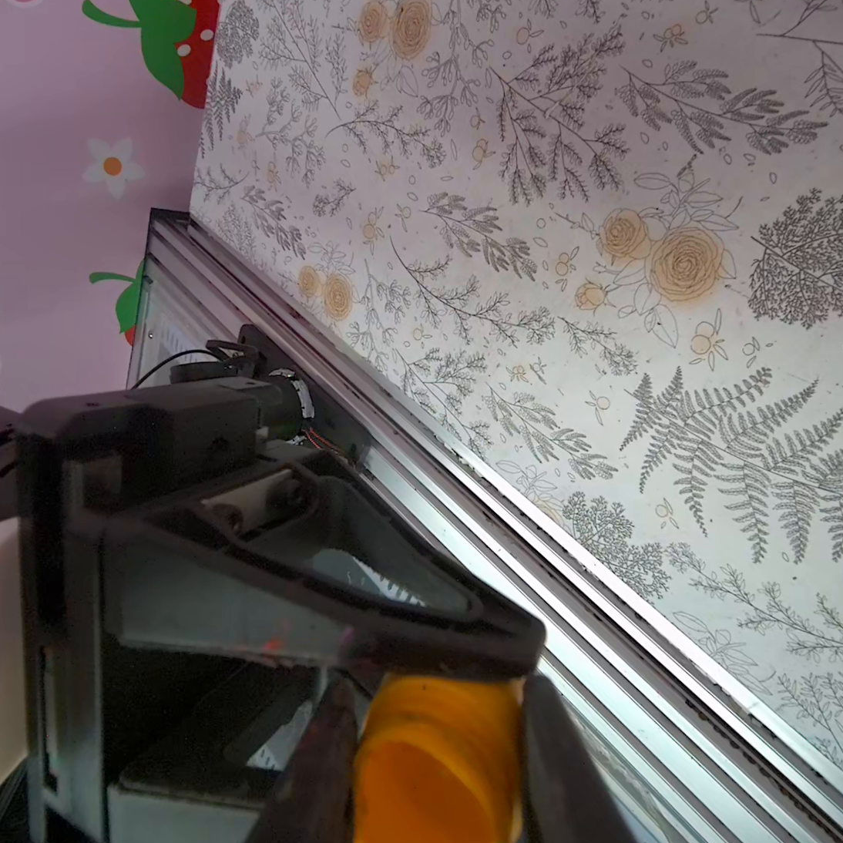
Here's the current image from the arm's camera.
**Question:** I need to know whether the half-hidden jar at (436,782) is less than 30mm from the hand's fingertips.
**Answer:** yep

